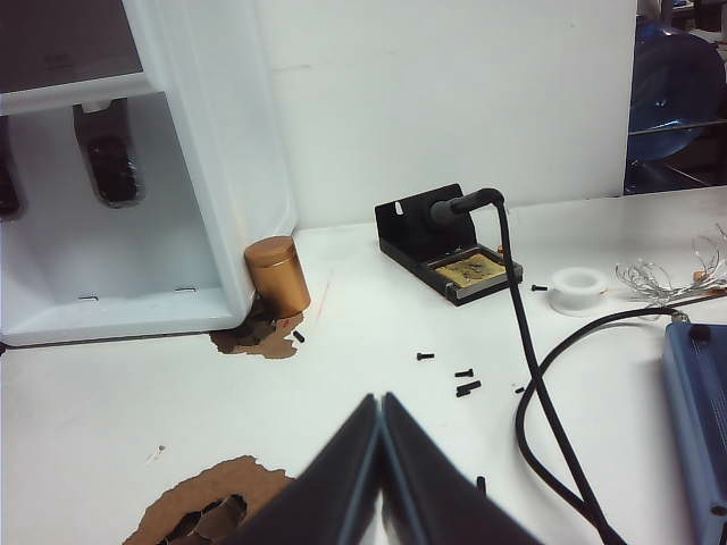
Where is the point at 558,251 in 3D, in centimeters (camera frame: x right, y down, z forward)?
(19.4, -2.0, 53.4)

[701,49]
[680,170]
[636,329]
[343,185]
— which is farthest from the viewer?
[680,170]

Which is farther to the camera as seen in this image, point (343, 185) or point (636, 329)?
point (343, 185)

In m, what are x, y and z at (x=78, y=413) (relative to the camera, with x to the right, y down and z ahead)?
(-0.223, 0.109, 0.397)

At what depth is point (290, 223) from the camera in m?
0.630

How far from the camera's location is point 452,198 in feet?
1.744

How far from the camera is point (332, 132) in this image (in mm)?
629

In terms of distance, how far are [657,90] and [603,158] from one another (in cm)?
52.2

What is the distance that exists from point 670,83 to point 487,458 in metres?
0.981

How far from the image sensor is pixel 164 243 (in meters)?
0.478

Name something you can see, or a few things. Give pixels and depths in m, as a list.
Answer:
- small copper-coloured cylinder (278, 276): 0.471 m
- black soldering-iron stand (449, 243): 0.535 m

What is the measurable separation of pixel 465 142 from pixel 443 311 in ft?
0.856

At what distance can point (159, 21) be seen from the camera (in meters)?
0.370

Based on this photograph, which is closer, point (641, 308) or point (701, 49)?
point (641, 308)

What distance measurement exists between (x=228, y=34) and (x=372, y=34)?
16.6cm

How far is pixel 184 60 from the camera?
0.398 meters

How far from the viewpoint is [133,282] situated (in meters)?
0.508

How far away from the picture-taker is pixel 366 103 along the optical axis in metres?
0.612
